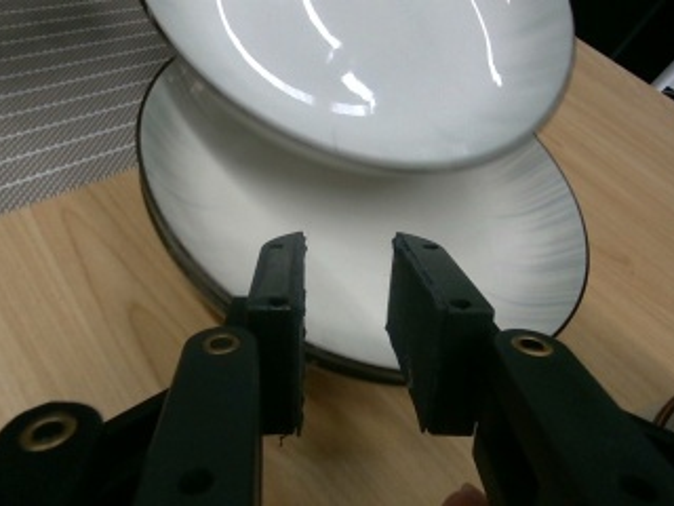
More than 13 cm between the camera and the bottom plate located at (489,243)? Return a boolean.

True

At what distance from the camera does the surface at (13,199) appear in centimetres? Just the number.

16.4

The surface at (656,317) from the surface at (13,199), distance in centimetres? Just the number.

29.5

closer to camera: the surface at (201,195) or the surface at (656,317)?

surface at (201,195)

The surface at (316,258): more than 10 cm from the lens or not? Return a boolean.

True

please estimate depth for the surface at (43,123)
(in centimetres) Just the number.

18.9

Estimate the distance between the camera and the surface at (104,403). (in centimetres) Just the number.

13.4

